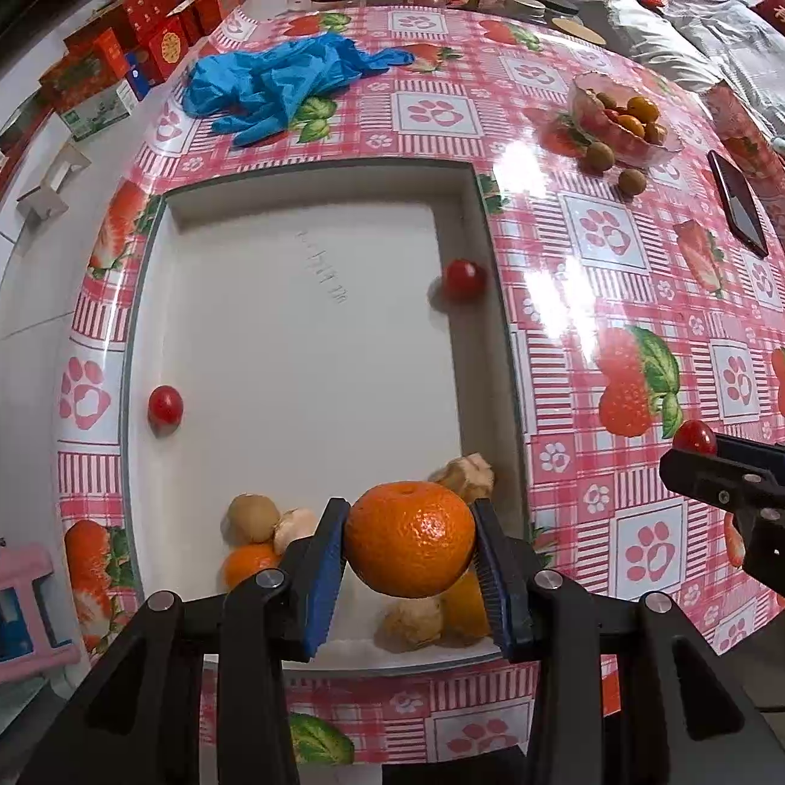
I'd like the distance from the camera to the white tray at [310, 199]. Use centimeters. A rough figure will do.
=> Roughly 22cm from the viewpoint.
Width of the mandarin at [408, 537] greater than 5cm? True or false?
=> false
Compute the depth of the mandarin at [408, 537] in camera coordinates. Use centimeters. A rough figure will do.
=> Close to 10cm.
